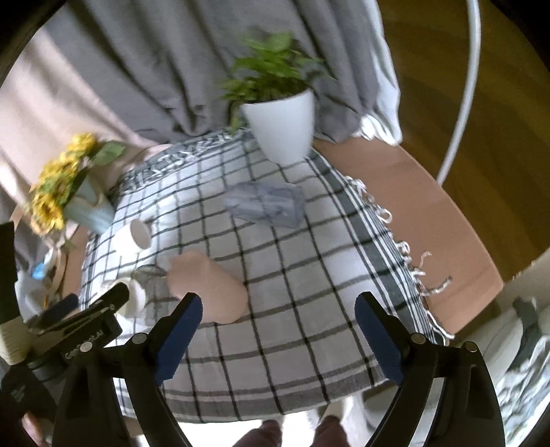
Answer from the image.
Which is the far one, point 435,158 or point 346,406?
Answer:
I'd go with point 435,158.
In this picture, how far from the camera is point 252,380?
Answer:
Maybe 23.3 cm.
Give the 3D distance separating point 346,406 and point 303,322.
Answer:
That's roughly 13.5 cm.
Point 143,115 from point 252,380, distance?
Answer:
Estimated: 60.2 cm.
Distance from point 271,337 to point 435,158?
Answer:
It comes to 45.3 cm.
Can you tell how far point 271,337 is from the camera?
Answer:
Somewhere near 26.3 cm.
How far does point 303,322 lie from the point of view of this shot?
Answer:
It's about 26.7 cm away.
What's the z-distance of point 368,121 from the camera?
Answer:
Close to 42.4 cm.
